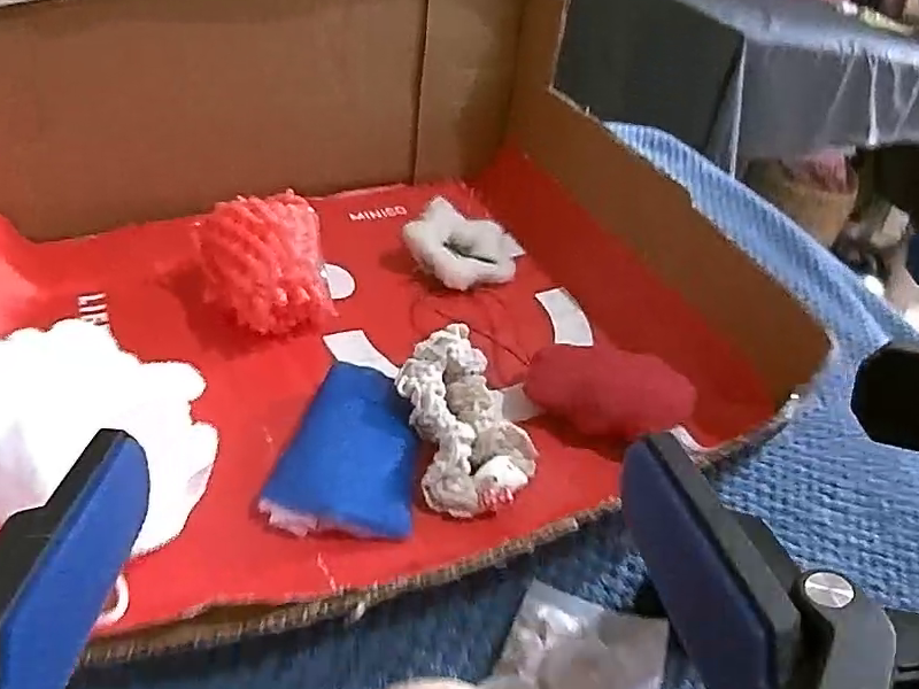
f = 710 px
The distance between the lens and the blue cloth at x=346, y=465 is 24.7 centimeters.
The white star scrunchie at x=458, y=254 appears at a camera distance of 38.7 centimeters.
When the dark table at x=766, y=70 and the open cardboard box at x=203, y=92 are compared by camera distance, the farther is the dark table.
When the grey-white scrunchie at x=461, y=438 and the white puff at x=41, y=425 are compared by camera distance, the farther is the grey-white scrunchie.
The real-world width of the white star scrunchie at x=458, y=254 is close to 6.4 centimeters.
